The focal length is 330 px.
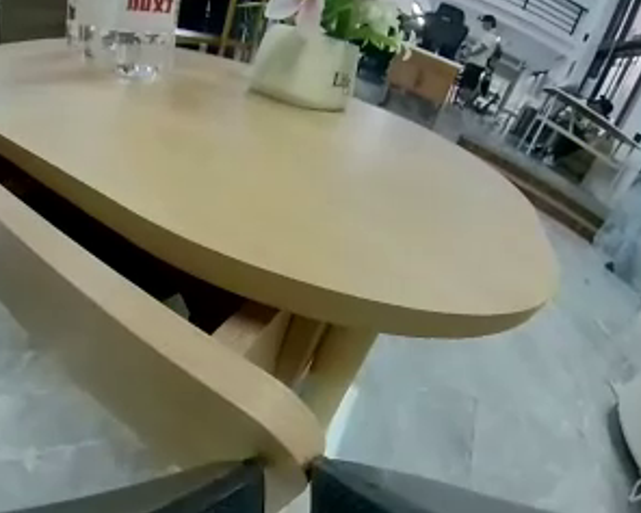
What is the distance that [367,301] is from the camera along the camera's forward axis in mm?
109

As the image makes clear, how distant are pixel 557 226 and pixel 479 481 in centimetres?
252.4

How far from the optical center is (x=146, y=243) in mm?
113

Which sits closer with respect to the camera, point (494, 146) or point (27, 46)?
point (27, 46)

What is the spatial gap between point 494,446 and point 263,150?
73.7 cm

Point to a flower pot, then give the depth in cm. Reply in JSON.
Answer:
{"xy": [310, 57], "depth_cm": 30.5}

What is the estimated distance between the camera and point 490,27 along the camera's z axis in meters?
4.167

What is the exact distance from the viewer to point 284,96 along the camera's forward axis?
329 mm

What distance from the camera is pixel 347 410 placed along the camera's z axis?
1.868 feet

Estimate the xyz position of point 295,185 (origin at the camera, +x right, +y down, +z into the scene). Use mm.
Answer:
(-12, -37, 166)

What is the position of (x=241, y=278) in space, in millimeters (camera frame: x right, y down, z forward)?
(-27, 7, 108)

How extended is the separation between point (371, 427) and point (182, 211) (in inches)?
22.43

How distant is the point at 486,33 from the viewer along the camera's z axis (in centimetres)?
422.9

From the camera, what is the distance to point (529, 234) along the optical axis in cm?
23.6

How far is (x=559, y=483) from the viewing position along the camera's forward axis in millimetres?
550

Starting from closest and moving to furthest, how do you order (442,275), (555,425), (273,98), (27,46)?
(442,275)
(273,98)
(27,46)
(555,425)

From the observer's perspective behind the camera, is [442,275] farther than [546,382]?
No

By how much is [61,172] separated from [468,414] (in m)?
0.788
